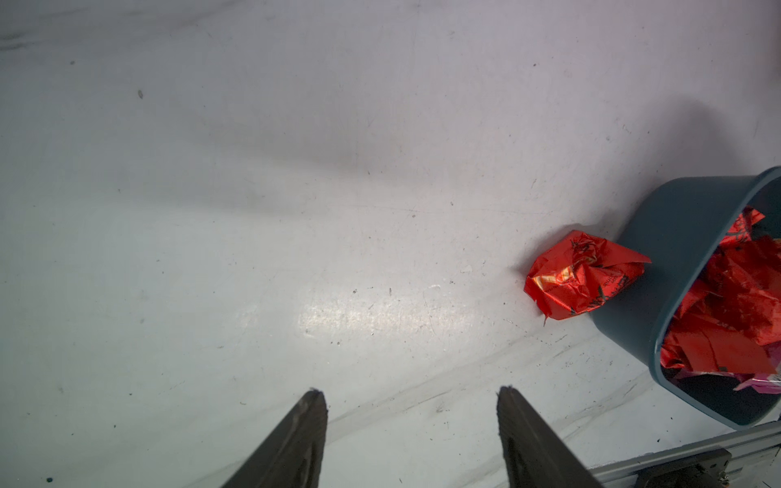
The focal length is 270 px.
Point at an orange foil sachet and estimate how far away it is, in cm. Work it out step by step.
Position in the image: (587, 268)
Endpoints: (537, 304), (618, 244)
Apparent span = √((618 - 537)² + (304 - 244)²) = 101 px
Physical span ≈ 7.2 cm
Depth = focal length × physical span / apparent span = 270 × 7.2 / 101 = 19.2 cm
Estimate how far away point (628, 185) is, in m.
0.226
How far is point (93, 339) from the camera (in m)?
0.145
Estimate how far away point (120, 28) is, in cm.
11.7
